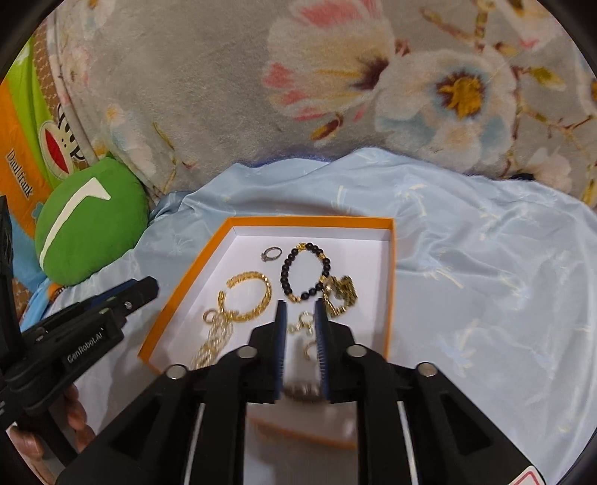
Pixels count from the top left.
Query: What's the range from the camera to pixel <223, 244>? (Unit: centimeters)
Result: 28.6cm
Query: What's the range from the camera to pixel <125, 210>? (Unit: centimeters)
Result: 38.5cm
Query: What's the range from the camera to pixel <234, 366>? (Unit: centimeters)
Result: 6.9cm
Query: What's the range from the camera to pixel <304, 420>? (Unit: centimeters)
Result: 13.4cm
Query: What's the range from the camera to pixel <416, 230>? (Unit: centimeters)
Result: 22.5cm
